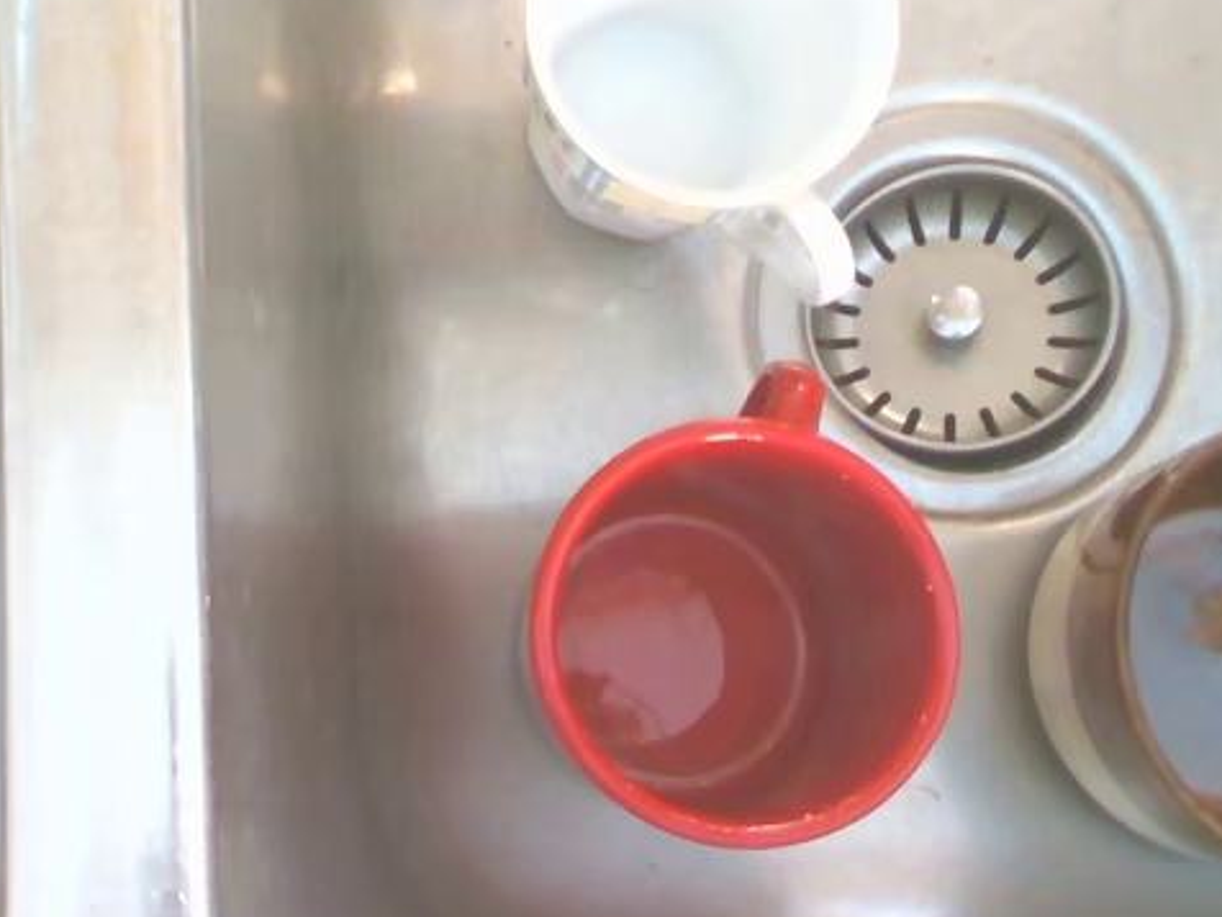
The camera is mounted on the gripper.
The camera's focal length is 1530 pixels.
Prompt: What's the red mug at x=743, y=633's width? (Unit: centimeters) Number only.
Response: 9.4

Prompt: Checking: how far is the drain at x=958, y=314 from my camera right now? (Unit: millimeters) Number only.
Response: 434

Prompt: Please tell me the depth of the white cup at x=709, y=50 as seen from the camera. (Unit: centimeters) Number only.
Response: 41.6

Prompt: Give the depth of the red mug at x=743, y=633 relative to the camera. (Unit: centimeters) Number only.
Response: 42.2

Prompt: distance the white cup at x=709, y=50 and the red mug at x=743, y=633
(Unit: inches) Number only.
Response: 6.2

